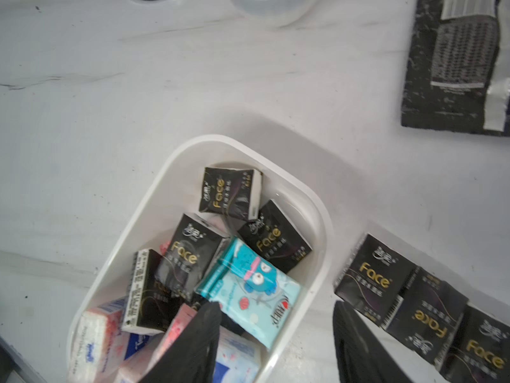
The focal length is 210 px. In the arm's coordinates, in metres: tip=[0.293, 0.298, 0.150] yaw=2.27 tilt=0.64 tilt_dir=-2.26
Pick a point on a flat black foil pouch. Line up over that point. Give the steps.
Flat black foil pouch: pixel (496, 66)
Where the gripper would land: (294, 270)
Gap right in the image ≈ 0.194 m
Gap up in the image ≈ 0.181 m
Image right, in the arm's axes = (cos(yaw), sin(yaw)) = (cos(2.27), sin(2.27)) = (-0.644, 0.765)
Image up, in the arm's axes = (-sin(yaw), cos(yaw)) = (-0.765, -0.644)
Move = gap right × image right + gap up × image up = 0.194 × (-0.644, 0.765) + 0.181 × (-0.765, -0.644) = (-0.263, 0.032) m
Target = tip + move = (0.293, 0.298) + (-0.263, 0.032) = (0.030, 0.330) m
Length of the move = √((-0.263)² + 0.032²) = 0.265 m
Already lined up (within 0.02 m)? 0.265 ≥ 0.02, so no
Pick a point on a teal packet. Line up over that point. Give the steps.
Teal packet: pixel (250, 285)
Where the gripper would land: (294, 270)
Gap right in the image ≈ -0.035 m
Gap up in the image ≈ -0.007 m
Image right, in the arm's axes = (cos(yaw), sin(yaw)) = (cos(2.27), sin(2.27)) = (-0.644, 0.765)
Image up, in the arm's axes = (-sin(yaw), cos(yaw)) = (-0.765, -0.644)
Move = gap right × image right + gap up × image up = -0.035 × (-0.644, 0.765) + (-0.007) × (-0.765, -0.644) = (0.028, -0.022) m
Target = tip + move = (0.293, 0.298) + (0.028, -0.022) = (0.321, 0.276) m
Length of the move = √(0.028² + (-0.022)²) = 0.036 m
Already lined up (within 0.02 m)? 0.036 ≥ 0.02, so no
